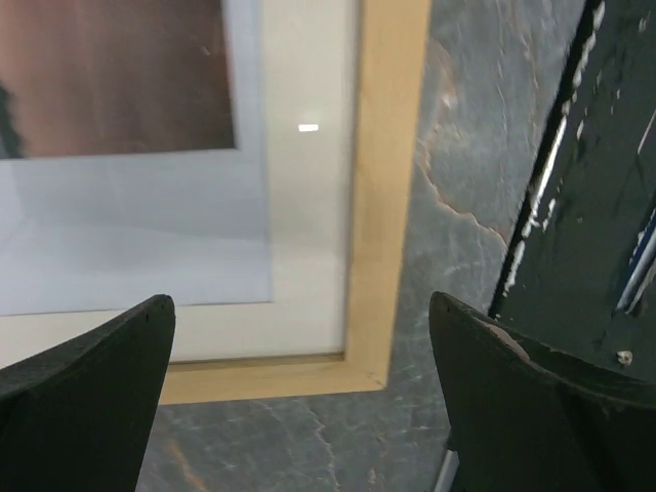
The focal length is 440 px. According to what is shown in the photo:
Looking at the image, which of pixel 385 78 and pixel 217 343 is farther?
pixel 217 343

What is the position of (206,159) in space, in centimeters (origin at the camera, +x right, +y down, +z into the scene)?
(-4.6, -3.3, 16.6)

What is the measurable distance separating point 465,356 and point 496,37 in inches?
4.64

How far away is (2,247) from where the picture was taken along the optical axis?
172mm

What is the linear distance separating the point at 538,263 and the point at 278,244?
0.12m

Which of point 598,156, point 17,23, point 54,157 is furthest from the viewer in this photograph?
point 598,156

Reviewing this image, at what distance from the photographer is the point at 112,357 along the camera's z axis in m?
0.10

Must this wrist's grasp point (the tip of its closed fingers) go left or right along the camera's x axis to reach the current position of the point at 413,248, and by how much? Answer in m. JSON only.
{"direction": "right", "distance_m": 0.048}

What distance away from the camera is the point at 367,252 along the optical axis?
0.607 feet

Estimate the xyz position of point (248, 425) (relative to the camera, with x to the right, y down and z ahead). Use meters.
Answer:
(-0.045, 0.101, 0.246)

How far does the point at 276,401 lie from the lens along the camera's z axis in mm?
240

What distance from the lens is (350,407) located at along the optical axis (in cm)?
24.9

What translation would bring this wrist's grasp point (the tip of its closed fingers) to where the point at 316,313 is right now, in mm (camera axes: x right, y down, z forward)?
(4, 13, 60)

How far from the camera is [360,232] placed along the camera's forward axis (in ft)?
0.59

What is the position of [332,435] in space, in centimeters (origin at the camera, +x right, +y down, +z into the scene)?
(0.2, 11.1, 25.9)

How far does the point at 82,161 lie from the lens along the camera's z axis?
0.16 metres

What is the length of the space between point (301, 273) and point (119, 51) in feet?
0.36

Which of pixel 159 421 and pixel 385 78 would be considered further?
pixel 159 421

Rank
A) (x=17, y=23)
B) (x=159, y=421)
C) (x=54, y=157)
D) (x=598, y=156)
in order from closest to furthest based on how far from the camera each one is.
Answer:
(x=17, y=23) < (x=54, y=157) < (x=598, y=156) < (x=159, y=421)

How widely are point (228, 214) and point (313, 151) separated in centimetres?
4.3

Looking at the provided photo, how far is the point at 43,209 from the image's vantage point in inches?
6.53

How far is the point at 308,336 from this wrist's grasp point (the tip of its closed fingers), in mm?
70

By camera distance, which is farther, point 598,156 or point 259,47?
point 598,156

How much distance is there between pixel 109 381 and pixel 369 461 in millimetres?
219

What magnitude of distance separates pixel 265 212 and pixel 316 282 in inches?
1.62

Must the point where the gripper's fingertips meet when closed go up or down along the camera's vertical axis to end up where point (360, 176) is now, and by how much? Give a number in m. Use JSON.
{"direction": "up", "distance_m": 0.045}

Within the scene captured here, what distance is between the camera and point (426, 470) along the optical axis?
287 mm
